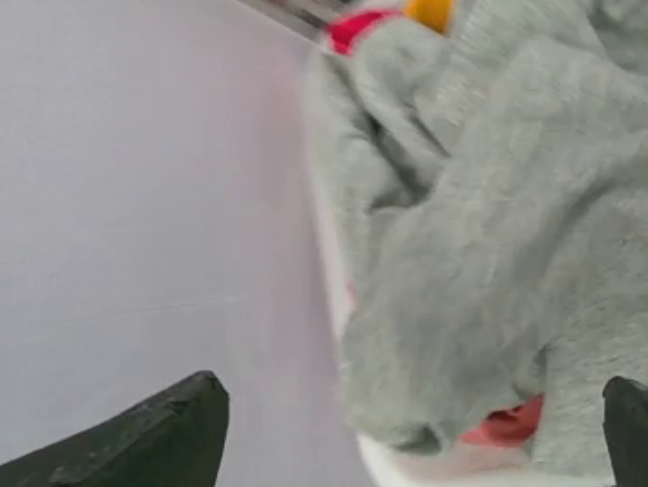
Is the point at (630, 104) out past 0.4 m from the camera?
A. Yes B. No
B
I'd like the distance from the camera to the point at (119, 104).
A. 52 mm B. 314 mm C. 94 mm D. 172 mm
B
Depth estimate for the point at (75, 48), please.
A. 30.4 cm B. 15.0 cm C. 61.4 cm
A
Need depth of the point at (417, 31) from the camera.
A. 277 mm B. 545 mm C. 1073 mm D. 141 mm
A
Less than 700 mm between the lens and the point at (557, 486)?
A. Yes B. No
A
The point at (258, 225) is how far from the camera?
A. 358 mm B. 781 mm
A
